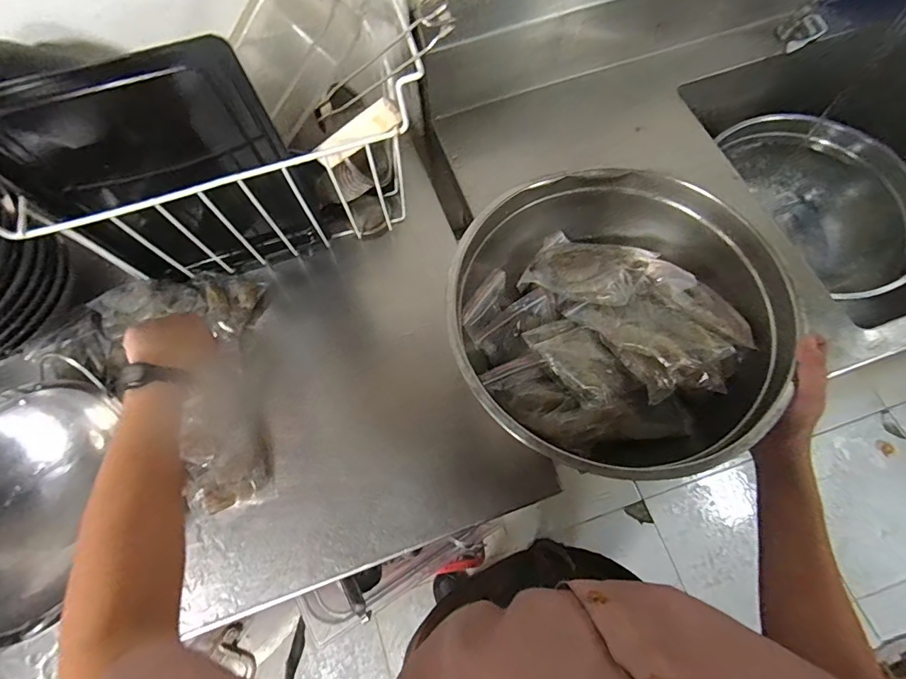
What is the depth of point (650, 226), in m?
0.441
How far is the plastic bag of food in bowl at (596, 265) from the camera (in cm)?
51.3
